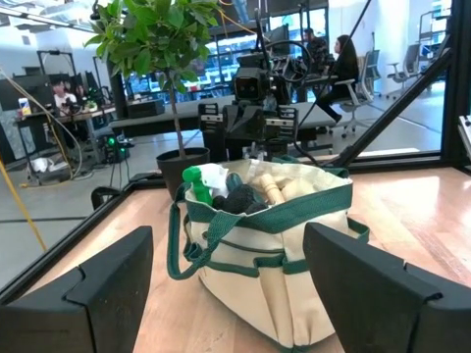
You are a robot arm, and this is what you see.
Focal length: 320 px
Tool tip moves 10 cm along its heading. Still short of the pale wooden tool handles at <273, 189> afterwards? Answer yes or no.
Yes.

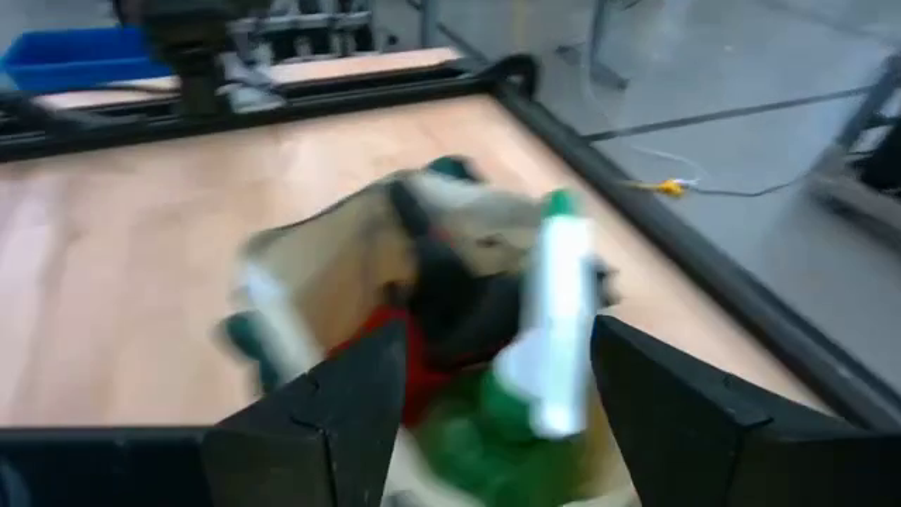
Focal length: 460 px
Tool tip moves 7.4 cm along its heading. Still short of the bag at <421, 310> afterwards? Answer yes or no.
Yes.

